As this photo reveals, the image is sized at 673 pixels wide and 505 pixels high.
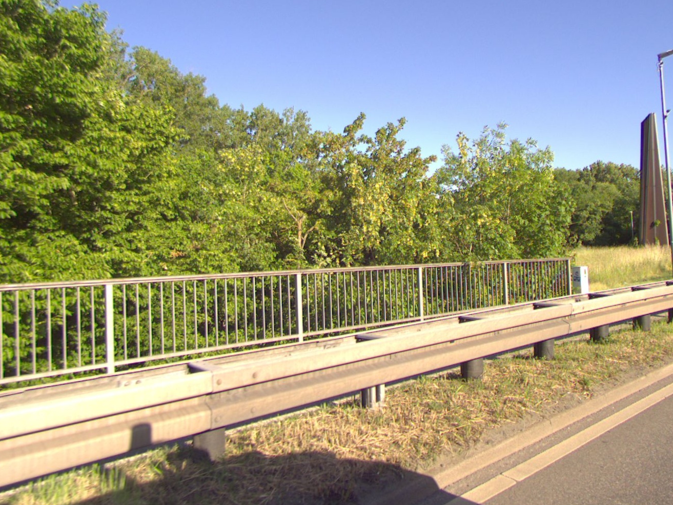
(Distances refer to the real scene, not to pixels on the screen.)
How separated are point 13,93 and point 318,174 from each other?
382 inches

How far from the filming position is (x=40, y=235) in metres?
8.01

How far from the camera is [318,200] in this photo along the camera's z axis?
48.7 feet

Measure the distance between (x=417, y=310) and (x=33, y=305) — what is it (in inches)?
256

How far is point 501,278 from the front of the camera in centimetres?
1071

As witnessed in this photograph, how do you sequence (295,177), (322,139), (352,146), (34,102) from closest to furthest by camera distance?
(34,102) < (322,139) < (352,146) < (295,177)

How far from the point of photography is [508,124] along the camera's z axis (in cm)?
1102

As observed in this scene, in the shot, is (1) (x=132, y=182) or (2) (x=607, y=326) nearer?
(2) (x=607, y=326)

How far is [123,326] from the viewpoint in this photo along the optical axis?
32.2 feet

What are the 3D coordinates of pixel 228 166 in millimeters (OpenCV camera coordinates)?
(-2972, -2268, 13878)

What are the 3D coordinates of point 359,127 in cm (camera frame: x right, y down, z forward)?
(71, -367, 1547)

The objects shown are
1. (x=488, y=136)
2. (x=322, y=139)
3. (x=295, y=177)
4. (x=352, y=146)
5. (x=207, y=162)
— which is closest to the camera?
(x=488, y=136)

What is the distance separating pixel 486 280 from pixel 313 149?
6949 millimetres

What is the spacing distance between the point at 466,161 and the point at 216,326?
28.5 feet

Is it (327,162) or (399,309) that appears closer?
(399,309)

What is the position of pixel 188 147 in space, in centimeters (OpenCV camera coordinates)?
(-2121, -1443, 7188)

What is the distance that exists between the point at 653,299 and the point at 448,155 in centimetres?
560

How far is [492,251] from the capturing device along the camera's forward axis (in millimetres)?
9721

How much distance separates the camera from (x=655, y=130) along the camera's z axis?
4377 centimetres

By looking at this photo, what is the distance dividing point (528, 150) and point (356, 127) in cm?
605

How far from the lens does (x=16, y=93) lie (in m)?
7.76

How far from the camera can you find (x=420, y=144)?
46.0 feet

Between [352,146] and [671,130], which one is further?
[671,130]
